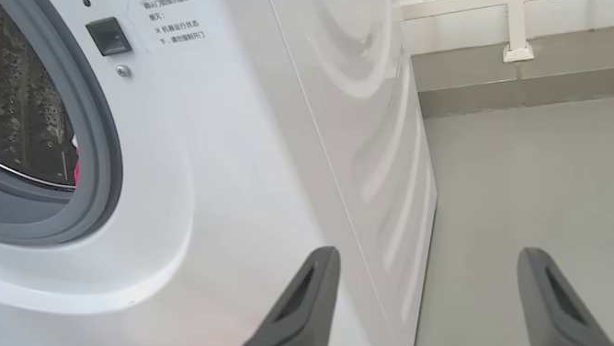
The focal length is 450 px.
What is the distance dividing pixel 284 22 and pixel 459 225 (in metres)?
0.519

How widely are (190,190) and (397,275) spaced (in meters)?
0.265

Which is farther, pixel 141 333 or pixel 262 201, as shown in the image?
pixel 141 333

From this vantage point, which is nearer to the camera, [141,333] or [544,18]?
[141,333]

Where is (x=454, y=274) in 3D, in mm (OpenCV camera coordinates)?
(216, 153, 635)

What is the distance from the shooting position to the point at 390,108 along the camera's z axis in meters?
0.539

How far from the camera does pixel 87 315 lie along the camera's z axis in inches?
20.06

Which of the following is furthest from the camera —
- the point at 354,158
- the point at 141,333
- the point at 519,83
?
the point at 519,83

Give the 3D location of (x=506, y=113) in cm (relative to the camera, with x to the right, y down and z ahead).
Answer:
(44.7, -13.5, 95.0)

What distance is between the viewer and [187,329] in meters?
0.477

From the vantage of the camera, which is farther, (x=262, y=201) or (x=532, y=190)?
(x=532, y=190)

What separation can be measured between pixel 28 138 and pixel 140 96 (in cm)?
29.2

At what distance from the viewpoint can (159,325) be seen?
48.6cm

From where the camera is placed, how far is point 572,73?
876mm

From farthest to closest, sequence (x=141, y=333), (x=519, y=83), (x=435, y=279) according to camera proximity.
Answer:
(x=519, y=83)
(x=435, y=279)
(x=141, y=333)

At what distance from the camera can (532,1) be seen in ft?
3.383

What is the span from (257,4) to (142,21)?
0.065 m

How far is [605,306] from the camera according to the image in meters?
0.494

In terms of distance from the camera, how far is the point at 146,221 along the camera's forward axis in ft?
1.380

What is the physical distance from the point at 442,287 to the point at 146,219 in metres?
0.406

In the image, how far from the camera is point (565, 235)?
0.612m

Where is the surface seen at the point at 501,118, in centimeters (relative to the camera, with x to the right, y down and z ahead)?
(43.1, -12.4, 94.5)

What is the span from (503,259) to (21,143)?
0.616 metres
